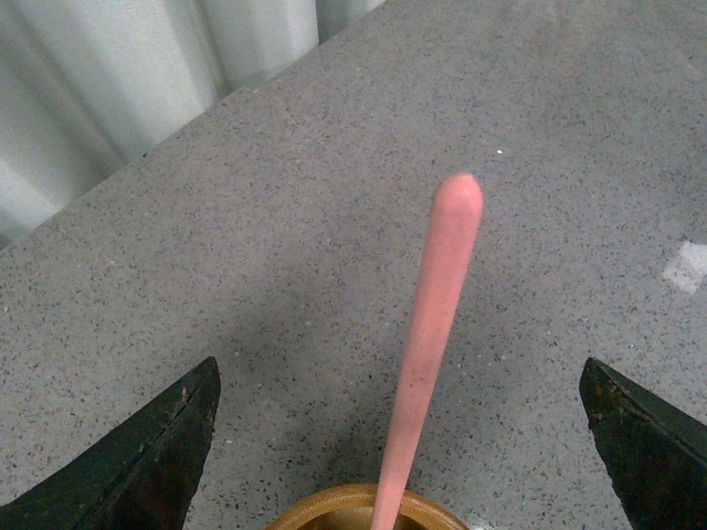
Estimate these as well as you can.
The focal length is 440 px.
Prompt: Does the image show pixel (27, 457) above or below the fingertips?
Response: Below.

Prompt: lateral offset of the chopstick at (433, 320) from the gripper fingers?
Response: 0.007 m right.

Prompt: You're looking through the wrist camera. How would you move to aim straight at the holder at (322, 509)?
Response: 0.017 m left, 0.056 m down.

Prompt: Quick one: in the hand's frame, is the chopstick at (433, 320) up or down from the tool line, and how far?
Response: 0.021 m up.

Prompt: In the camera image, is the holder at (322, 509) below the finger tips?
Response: Yes.

